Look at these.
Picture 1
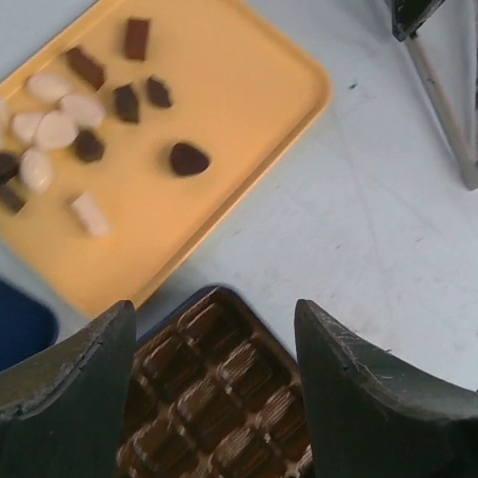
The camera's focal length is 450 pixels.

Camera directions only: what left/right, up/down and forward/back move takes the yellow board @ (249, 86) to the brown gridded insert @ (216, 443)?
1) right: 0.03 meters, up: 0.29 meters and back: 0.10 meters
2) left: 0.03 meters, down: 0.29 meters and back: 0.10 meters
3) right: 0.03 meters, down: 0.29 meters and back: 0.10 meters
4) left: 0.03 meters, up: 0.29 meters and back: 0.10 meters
2) left: 0.03 meters, down: 0.29 meters and back: 0.10 meters

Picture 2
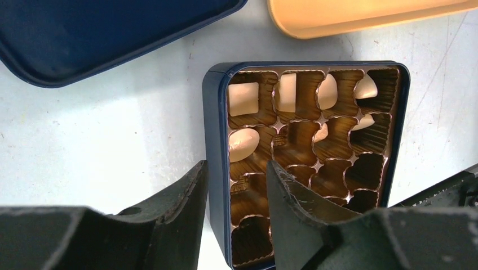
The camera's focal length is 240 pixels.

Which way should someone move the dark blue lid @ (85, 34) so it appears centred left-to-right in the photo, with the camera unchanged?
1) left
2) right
2) right

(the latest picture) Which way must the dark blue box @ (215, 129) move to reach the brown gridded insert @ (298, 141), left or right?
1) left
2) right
2) right

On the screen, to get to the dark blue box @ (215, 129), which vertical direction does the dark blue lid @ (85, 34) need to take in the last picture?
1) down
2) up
1) down

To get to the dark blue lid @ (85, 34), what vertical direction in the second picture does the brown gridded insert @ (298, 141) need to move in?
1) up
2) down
1) up

